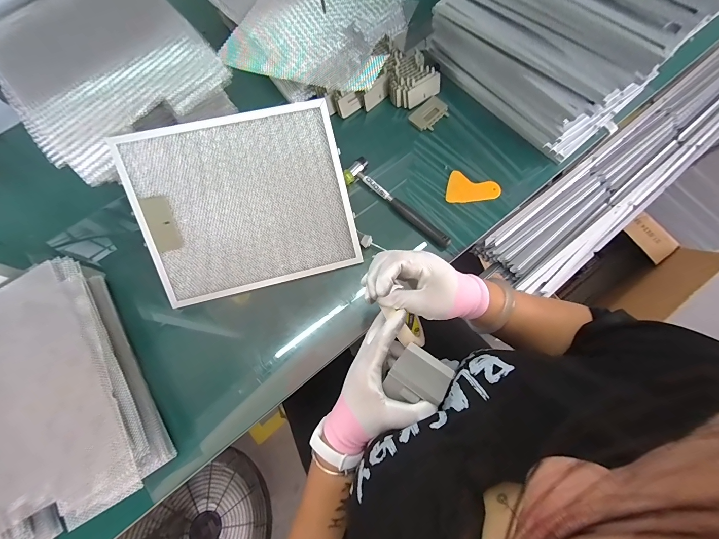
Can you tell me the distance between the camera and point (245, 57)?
59.0 cm

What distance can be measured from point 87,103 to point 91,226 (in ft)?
1.67

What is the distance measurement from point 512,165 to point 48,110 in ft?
2.75

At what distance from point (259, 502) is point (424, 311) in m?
0.98

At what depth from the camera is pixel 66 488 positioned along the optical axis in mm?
399

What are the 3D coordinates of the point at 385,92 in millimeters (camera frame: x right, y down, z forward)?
(55, -379, 651)

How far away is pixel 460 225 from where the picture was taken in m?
1.00

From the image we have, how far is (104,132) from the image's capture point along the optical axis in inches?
18.39

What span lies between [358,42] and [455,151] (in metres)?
0.33

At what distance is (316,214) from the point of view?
0.53 m

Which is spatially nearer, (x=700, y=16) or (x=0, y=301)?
(x=700, y=16)

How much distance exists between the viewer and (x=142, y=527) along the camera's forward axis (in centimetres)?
74.2

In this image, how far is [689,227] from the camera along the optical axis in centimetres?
119.1

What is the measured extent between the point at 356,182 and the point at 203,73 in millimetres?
304

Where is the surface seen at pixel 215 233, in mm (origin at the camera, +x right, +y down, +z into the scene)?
(-243, -61, 512)

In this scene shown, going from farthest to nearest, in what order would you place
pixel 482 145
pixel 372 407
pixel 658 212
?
1. pixel 658 212
2. pixel 482 145
3. pixel 372 407

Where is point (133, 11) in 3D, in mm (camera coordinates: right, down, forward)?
(-409, -467, 551)

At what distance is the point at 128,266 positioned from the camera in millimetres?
886

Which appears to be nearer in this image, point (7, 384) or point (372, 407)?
point (372, 407)

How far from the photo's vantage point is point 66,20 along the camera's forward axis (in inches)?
20.62

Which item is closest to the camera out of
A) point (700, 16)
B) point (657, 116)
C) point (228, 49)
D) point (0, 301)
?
point (700, 16)

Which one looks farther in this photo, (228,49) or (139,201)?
(228,49)

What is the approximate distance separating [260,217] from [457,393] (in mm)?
404
